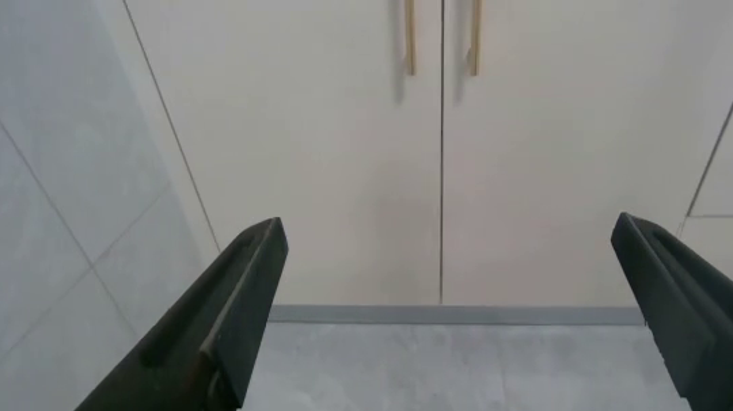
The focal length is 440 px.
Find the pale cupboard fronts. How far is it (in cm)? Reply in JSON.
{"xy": [557, 136], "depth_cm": 64.7}
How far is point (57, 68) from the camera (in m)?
0.543
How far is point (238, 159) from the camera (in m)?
0.687
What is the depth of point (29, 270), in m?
0.523
